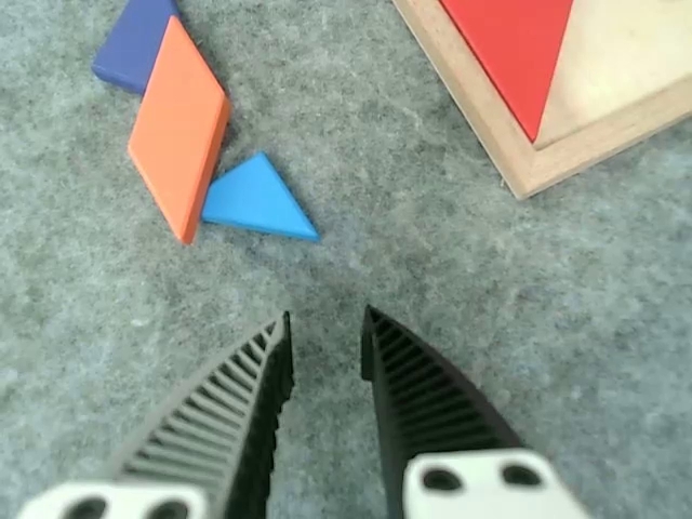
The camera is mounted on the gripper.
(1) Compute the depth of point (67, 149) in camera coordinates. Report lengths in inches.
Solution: 6.6
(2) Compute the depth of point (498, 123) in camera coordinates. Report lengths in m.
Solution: 0.155
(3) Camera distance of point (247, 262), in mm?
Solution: 155
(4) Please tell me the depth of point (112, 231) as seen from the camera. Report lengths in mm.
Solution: 160
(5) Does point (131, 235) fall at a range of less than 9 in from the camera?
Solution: Yes
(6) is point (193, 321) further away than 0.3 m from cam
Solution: No
